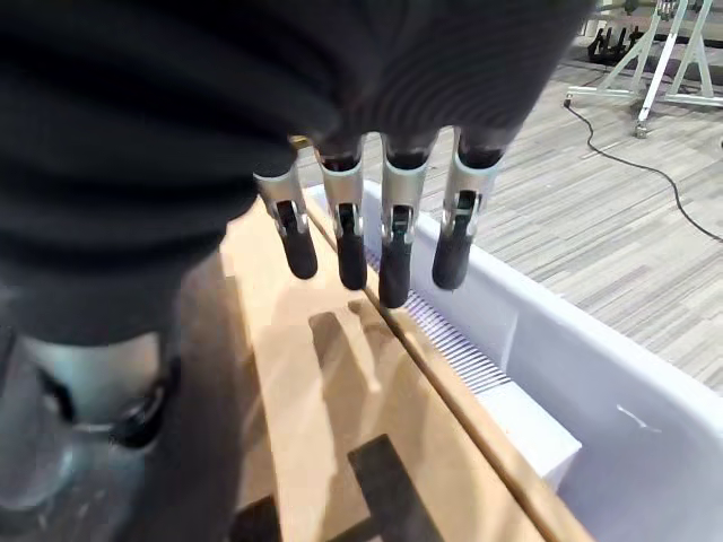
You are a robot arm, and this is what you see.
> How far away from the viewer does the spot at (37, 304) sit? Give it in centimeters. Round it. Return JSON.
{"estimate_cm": 7}
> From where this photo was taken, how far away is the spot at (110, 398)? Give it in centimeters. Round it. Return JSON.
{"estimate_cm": 9}
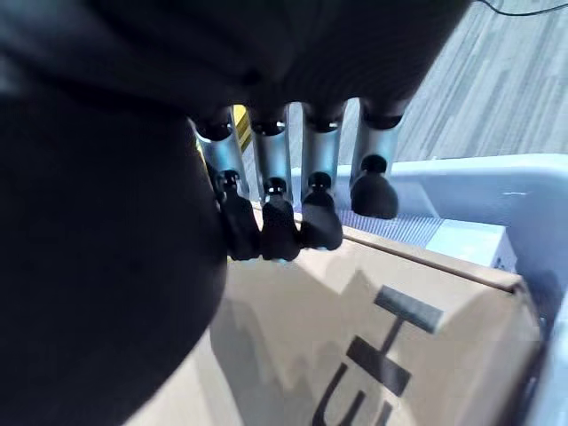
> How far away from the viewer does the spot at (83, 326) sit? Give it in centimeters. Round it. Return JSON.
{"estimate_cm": 9}
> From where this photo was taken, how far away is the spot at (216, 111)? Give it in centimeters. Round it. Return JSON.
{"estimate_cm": 7}
